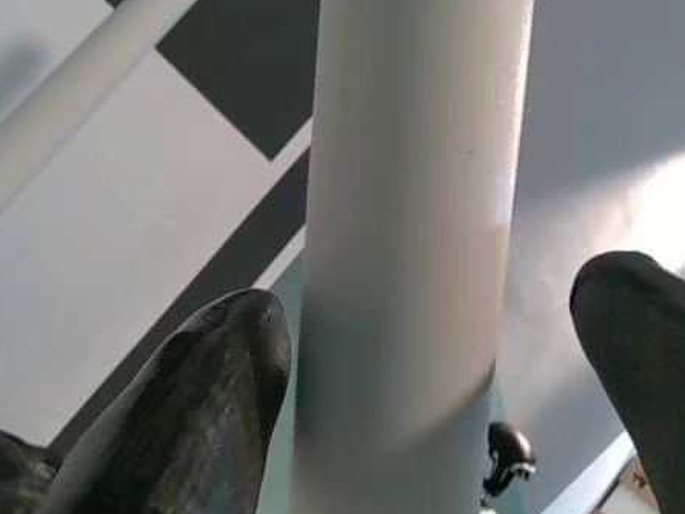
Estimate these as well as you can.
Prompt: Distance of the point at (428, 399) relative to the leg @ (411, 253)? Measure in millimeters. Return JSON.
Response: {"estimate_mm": 21}

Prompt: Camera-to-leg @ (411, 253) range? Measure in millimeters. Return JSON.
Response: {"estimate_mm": 87}

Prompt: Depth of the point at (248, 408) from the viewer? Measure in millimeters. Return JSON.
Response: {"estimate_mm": 78}

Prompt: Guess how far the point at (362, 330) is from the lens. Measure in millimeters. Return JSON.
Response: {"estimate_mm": 90}

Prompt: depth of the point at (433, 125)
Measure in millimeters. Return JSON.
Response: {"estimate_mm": 86}

